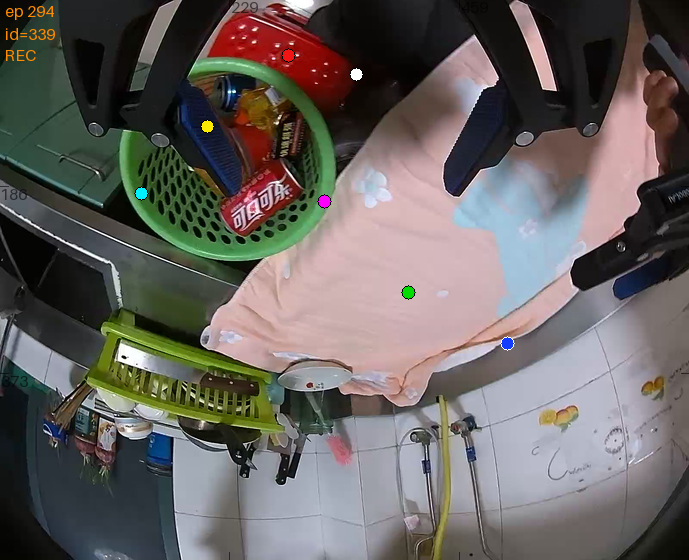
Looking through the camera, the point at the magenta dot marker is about 297 mm away.
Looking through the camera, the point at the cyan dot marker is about 264 mm away.
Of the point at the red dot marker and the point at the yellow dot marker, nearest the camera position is the point at the yellow dot marker.
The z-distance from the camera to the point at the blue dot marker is 534 mm.
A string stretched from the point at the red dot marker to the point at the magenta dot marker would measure 302 mm.
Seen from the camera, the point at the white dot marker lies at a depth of 383 mm.
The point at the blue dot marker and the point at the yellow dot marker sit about 678 mm from each other.
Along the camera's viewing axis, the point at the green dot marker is 388 mm out.
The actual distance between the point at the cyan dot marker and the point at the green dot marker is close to 406 mm.
